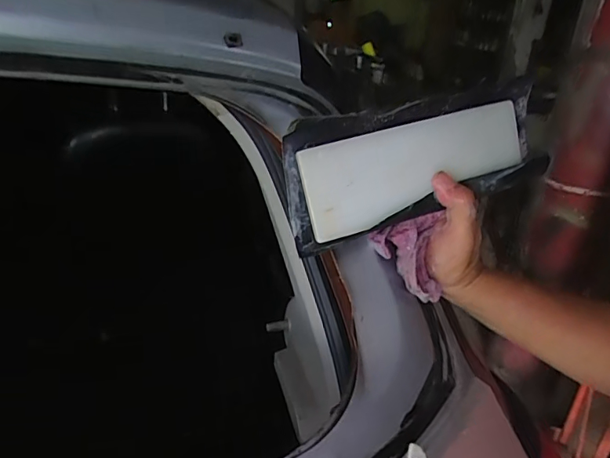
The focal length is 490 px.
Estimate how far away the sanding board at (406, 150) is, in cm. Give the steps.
Opposite edges: (288, 210), (548, 160)
Real span ≈ 22.7 cm
Span in pixels = sqrt((548 - 288)^2 + (210 - 160)^2) = 265 px
Distance from the camera = focal length * real span / span in pixels = 490 * 22.7 / 265 = 42.0 cm
